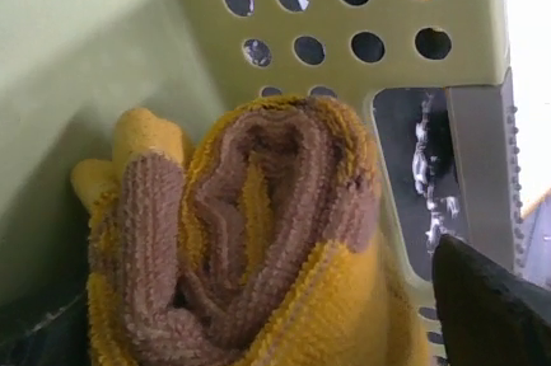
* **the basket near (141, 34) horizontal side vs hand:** left
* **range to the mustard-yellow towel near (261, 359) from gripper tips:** 7.0 centimetres
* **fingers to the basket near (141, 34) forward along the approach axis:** 3.0 centimetres
